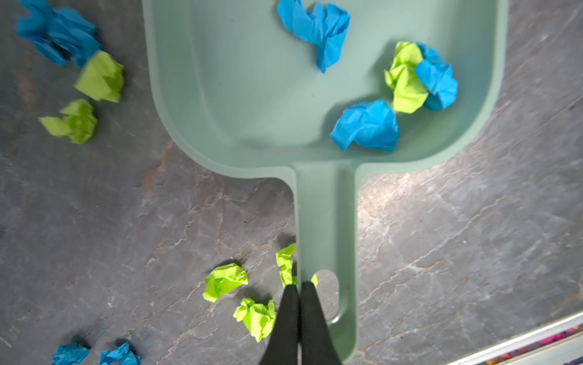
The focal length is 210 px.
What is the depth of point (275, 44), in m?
0.12
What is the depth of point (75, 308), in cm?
19.5
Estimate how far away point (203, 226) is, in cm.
15.5
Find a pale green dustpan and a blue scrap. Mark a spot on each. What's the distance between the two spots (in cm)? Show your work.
Pale green dustpan: at (250, 105), depth ≈ 12.0 cm
Blue scrap: at (367, 124), depth ≈ 10.1 cm
Gap across the image ≈ 6.4 cm
Depth gap = 12.0 − 10.1 = 1.9 cm
Distance = √(gap across the image² + depth gap²) = √(6.4² + 1.9²) = 6.7 cm
